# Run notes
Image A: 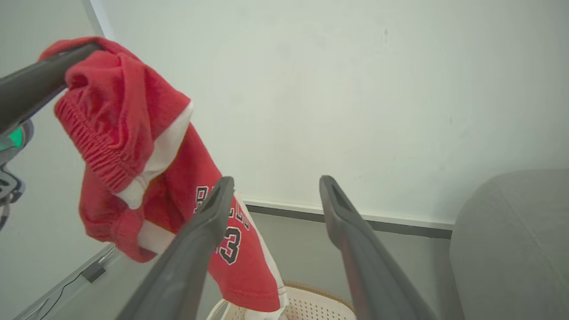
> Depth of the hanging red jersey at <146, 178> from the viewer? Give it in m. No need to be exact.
0.14 m
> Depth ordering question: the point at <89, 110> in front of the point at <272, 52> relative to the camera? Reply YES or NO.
YES
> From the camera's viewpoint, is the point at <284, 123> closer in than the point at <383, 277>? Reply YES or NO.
NO
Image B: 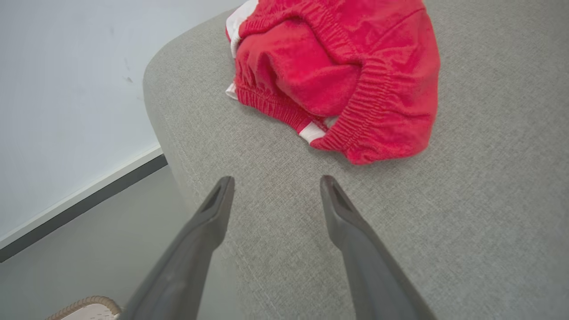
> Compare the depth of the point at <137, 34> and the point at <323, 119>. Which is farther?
The point at <137, 34>
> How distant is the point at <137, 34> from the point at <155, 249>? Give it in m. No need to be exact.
0.45 m
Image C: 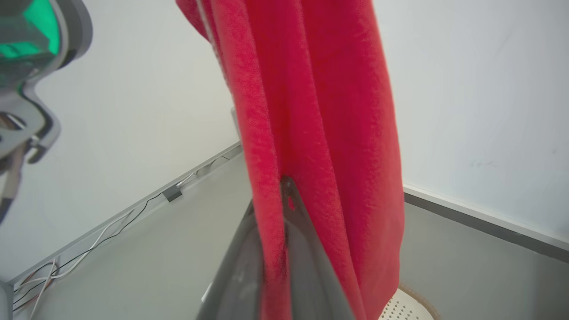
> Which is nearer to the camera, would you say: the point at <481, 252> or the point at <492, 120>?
The point at <492, 120>
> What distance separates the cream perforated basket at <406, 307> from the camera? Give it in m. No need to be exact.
0.38 m
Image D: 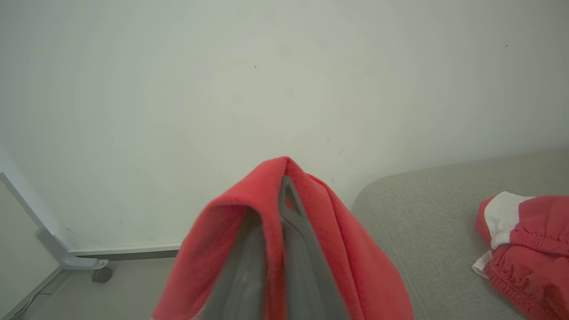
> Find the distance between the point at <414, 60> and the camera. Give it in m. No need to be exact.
0.46 m
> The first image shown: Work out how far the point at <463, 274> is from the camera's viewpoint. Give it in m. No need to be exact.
0.39 m
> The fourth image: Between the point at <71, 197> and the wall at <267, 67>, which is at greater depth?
The point at <71, 197>
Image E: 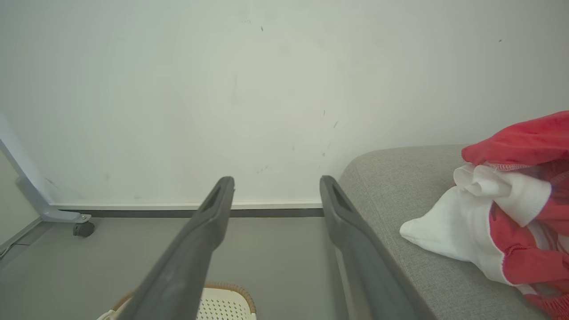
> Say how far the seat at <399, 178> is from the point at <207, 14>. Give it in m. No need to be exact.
0.55 m
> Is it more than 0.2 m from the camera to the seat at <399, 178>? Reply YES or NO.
YES
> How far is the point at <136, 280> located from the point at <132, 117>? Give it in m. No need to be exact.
0.48 m
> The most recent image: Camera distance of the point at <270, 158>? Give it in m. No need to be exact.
0.66 m
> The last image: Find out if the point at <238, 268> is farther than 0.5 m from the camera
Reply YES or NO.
YES
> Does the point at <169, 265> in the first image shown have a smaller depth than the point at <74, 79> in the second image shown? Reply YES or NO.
YES
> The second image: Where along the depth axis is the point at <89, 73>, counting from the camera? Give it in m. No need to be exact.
0.40 m
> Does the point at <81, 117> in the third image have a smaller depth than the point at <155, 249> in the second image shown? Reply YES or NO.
NO
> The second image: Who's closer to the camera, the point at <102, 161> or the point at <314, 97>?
The point at <314, 97>
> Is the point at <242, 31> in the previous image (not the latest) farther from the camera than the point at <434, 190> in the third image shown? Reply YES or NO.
NO
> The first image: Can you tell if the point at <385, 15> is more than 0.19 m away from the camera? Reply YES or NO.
YES
